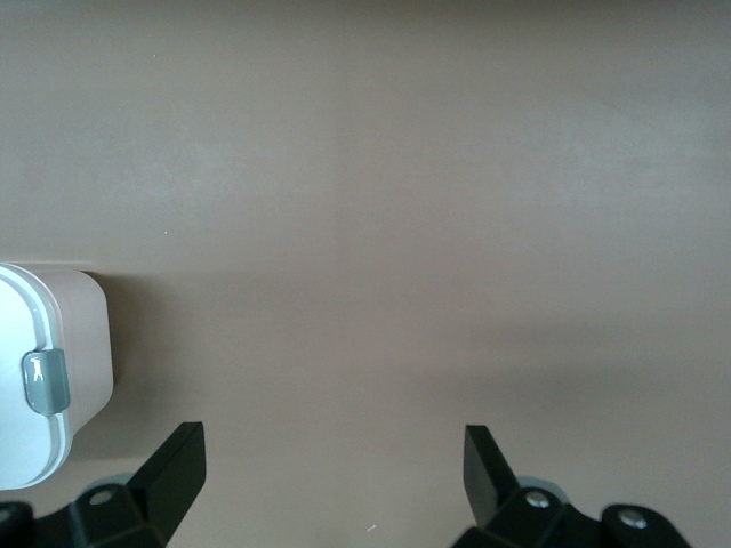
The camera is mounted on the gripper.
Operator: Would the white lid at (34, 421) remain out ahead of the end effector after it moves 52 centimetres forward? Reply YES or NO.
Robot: NO
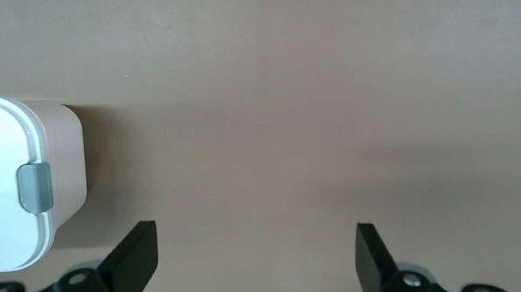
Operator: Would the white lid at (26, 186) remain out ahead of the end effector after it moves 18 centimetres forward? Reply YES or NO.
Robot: YES
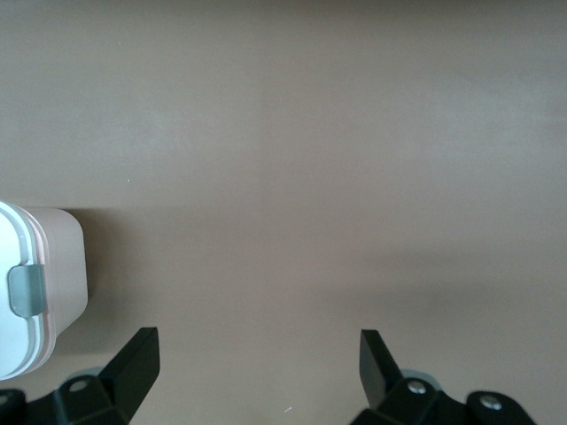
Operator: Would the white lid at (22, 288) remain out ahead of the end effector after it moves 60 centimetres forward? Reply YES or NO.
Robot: NO
